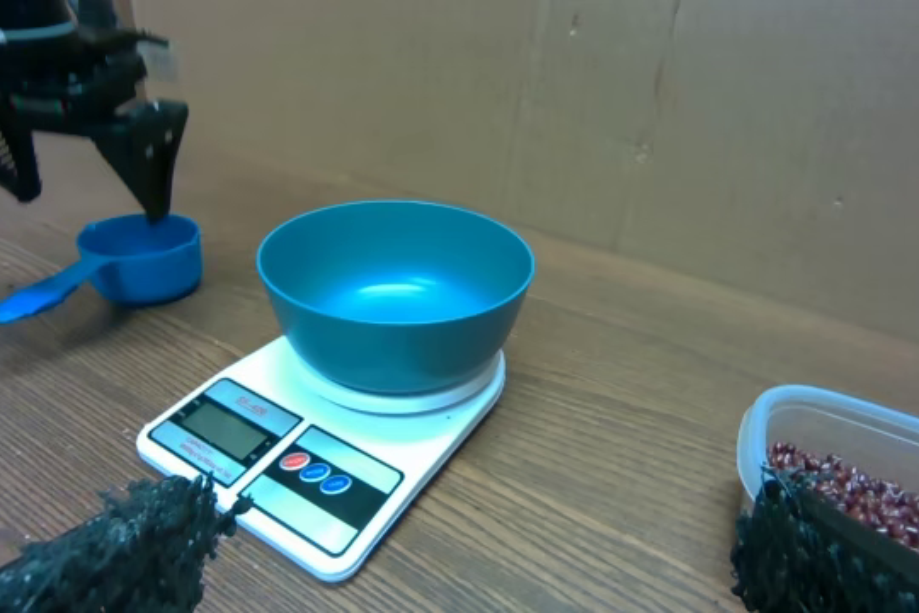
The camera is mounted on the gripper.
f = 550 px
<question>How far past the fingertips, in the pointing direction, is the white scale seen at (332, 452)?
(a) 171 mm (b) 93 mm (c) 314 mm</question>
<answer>(a)</answer>
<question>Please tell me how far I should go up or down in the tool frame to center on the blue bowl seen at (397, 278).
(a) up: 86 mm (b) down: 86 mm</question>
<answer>(b)</answer>
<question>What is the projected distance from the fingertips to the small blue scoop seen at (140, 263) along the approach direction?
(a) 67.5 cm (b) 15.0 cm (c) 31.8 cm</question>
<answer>(c)</answer>
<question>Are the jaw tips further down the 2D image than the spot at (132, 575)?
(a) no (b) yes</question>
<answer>(a)</answer>
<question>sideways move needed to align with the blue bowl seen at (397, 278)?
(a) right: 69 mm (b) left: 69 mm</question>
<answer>(b)</answer>
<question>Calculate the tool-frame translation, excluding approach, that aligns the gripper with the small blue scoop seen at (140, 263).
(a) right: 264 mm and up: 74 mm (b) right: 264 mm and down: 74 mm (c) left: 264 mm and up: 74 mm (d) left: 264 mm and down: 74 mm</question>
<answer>(d)</answer>
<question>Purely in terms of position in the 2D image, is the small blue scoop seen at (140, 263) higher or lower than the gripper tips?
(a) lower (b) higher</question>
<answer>(b)</answer>
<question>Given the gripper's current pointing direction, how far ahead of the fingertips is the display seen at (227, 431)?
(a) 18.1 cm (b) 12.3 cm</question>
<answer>(a)</answer>
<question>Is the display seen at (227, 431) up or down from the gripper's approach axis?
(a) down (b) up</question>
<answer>(a)</answer>
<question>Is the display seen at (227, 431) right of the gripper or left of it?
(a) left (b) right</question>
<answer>(a)</answer>
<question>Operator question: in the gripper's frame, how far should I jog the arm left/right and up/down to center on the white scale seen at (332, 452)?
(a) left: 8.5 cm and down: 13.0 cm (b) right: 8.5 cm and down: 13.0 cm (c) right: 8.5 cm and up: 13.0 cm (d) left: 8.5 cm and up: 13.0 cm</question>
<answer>(a)</answer>
